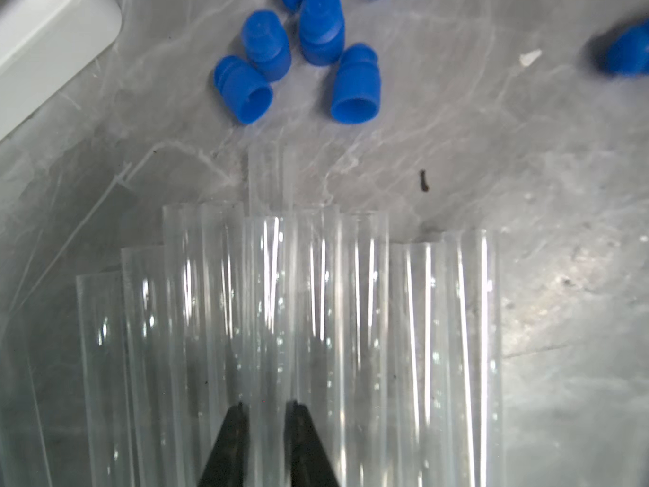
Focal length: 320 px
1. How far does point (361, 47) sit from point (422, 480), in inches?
5.3 inches.
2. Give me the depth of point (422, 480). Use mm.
113 millimeters.
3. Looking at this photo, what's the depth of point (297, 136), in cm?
11.6 centimeters.
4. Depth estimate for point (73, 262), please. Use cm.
12.0 centimeters.
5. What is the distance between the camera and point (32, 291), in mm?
121 millimeters.
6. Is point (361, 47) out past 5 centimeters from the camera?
Yes.
